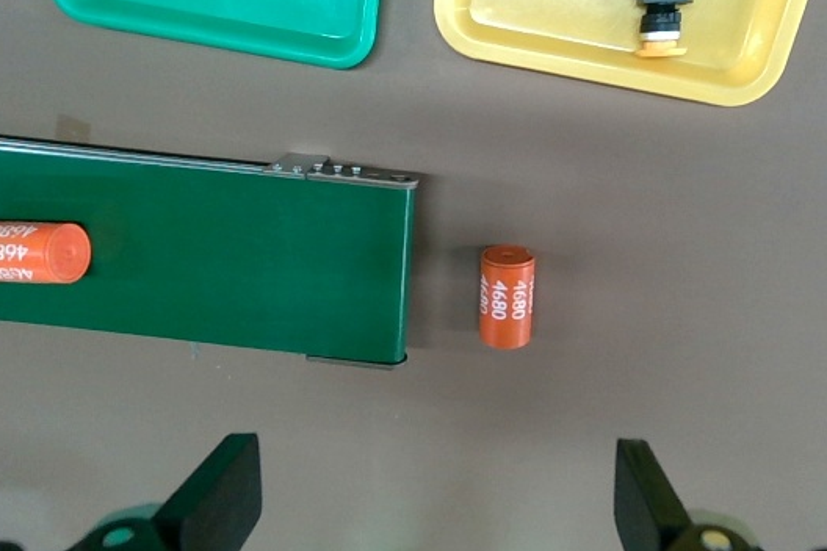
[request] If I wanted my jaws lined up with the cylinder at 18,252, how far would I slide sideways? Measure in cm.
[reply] 32.9 centimeters to the left
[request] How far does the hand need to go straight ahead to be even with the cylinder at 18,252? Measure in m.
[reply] Roughly 0.285 meters
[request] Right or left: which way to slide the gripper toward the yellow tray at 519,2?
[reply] Right
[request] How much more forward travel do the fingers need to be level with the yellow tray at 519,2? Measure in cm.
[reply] Roughly 32.8 centimeters
